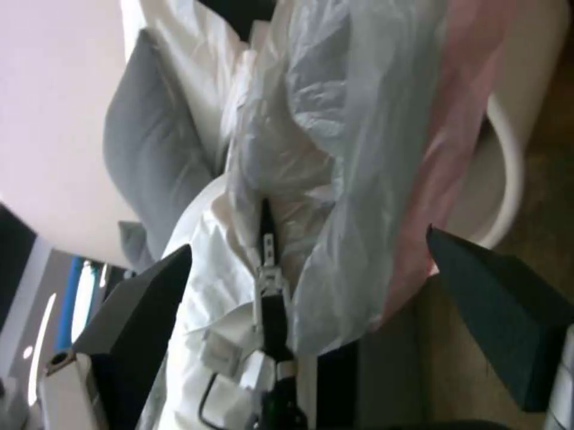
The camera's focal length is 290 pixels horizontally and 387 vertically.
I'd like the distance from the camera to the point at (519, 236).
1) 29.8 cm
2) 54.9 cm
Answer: 2
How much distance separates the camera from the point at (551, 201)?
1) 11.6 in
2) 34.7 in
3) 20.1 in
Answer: 3
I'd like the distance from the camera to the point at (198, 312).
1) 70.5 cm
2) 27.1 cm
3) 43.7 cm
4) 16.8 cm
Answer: 3
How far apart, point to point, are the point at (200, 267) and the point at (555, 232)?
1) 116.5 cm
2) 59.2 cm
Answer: 2
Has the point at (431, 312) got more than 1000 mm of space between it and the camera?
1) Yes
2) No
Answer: 2
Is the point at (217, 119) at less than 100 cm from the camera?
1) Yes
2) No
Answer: 1
